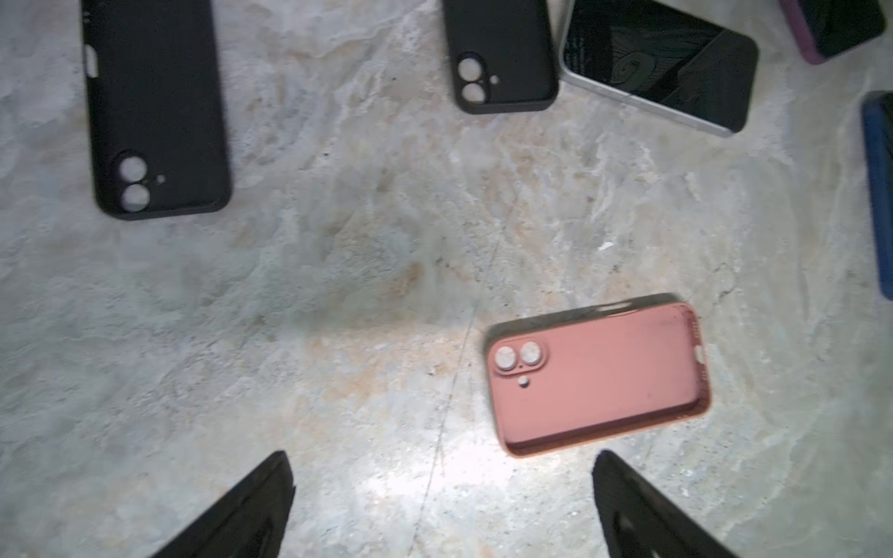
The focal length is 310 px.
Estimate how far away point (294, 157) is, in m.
0.210
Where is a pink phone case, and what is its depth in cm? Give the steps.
Position in the image: (615, 378)
Edges: (492, 398), (702, 349)
Size in the image = √((702 − 492)² + (398 − 349)²) = 216 px
Actual size ≈ 15.3 cm
Distance = focal length × actual size / size in the image = 310 × 15.3 / 216 = 22.0 cm
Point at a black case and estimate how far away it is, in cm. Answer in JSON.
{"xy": [153, 94], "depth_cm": 20.2}
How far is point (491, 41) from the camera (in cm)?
22.1
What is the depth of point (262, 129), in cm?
20.9
